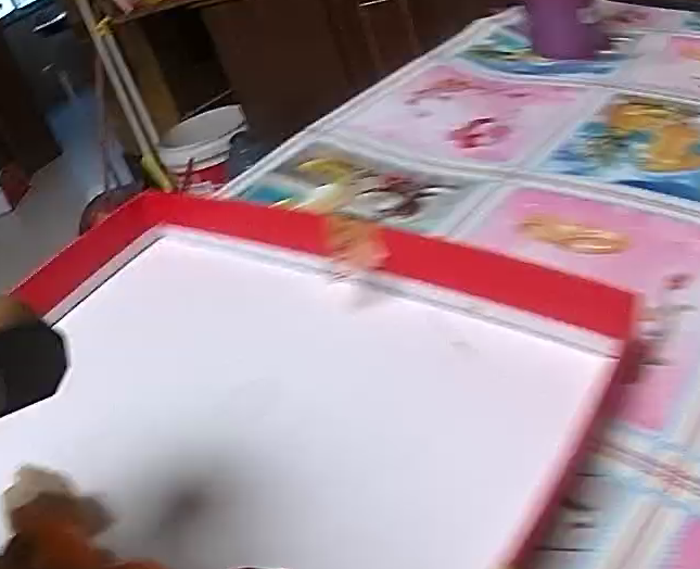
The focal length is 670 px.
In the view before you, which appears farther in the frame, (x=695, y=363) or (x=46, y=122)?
(x=46, y=122)

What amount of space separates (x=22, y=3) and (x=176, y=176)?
3.785 metres

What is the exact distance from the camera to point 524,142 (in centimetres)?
38.4

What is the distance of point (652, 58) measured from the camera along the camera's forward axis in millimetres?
471

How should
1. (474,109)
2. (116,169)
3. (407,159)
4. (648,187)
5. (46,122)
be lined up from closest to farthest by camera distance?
(648,187) < (407,159) < (474,109) < (116,169) < (46,122)

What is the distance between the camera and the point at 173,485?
21.2 centimetres

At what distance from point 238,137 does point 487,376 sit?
158.1cm

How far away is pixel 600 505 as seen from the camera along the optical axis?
0.179 m

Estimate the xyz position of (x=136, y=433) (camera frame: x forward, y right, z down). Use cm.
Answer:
(23.8, -8.0, 5.5)

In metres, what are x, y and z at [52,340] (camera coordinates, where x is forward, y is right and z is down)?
(0.139, -0.066, 0.011)

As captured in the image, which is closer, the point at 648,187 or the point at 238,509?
the point at 238,509

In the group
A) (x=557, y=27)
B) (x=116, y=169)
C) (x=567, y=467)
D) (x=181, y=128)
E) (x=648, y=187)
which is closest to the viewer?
(x=567, y=467)

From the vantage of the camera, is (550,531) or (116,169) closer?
(550,531)

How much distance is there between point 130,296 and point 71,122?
12.587 feet

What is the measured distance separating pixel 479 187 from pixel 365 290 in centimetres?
10.8

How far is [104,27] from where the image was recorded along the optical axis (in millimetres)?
1906

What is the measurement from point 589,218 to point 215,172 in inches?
66.10

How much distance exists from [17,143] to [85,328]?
3585 mm

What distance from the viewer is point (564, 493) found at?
17.8cm

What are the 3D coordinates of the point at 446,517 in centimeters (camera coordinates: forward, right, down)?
(18.3, 2.9, 6.6)

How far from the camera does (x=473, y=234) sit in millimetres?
314

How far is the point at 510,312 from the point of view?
0.245 meters

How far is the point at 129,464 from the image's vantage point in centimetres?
22.5
